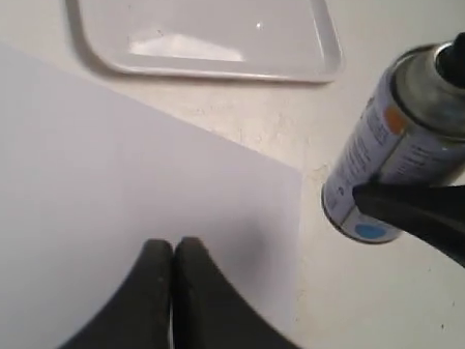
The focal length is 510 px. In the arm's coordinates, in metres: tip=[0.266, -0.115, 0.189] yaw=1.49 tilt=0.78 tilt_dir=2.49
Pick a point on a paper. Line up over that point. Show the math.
Paper: pixel (69, 204)
Spot straight below the gripper: (0, 302)
Gap right in the image: about 0.038 m
Gap up in the image: about 0.062 m
Image right, in the arm's axes = (cos(yaw), sin(yaw)) = (cos(1.49), sin(1.49)) = (0.081, 0.997)
Image up, in the arm's axes = (-sin(yaw), cos(yaw)) = (-0.997, 0.081)
Move = gap right * image right + gap up * image up = 0.038 * (0.081, 0.997) + 0.062 * (-0.997, 0.081) = (-0.059, 0.043) m
Goal = tip + move = (0.266, -0.115) + (-0.059, 0.043) = (0.207, -0.072) m
Distance to move = sqrt((-0.059)^2 + 0.043^2) = 0.073 m
Already lined up (within 0.02 m)? 0.073 >= 0.02, so no
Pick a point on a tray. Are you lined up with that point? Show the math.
Tray: pixel (199, 54)
Spot straight below the gripper: (0, 302)
Gap right in the image: about 0.143 m
Gap up in the image: about 0.202 m
Image right, in the arm's axes = (cos(yaw), sin(yaw)) = (cos(1.49), sin(1.49)) = (0.081, 0.997)
Image up, in the arm's axes = (-sin(yaw), cos(yaw)) = (-0.997, 0.081)
Move = gap right * image right + gap up * image up = 0.143 * (0.081, 0.997) + 0.202 * (-0.997, 0.081) = (-0.190, 0.159) m
Goal = tip + move = (0.266, -0.115) + (-0.190, 0.159) = (0.076, 0.044) m
Distance to move = sqrt((-0.190)^2 + 0.159^2) = 0.248 m
Lined up (within 0.02 m)? 0.248 >= 0.02, so no
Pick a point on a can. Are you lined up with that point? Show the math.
Can: pixel (401, 152)
Spot straight below the gripper: (0, 302)
Gap right in the image: about 0.150 m
Gap up in the image: about 0.070 m
Image right, in the arm's axes = (cos(yaw), sin(yaw)) = (cos(1.49), sin(1.49)) = (0.081, 0.997)
Image up, in the arm's axes = (-sin(yaw), cos(yaw)) = (-0.997, 0.081)
Move = gap right * image right + gap up * image up = 0.150 * (0.081, 0.997) + 0.070 * (-0.997, 0.081) = (-0.058, 0.155) m
Goal = tip + move = (0.266, -0.115) + (-0.058, 0.155) = (0.208, 0.040) m
Distance to move = sqrt((-0.058)^2 + 0.155^2) = 0.165 m
Lined up (within 0.02 m)? 0.165 >= 0.02, so no
